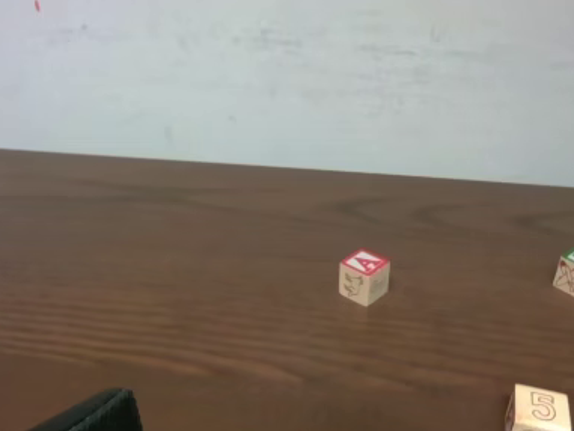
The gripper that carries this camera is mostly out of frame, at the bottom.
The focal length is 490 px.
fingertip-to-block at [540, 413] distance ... 0.211m
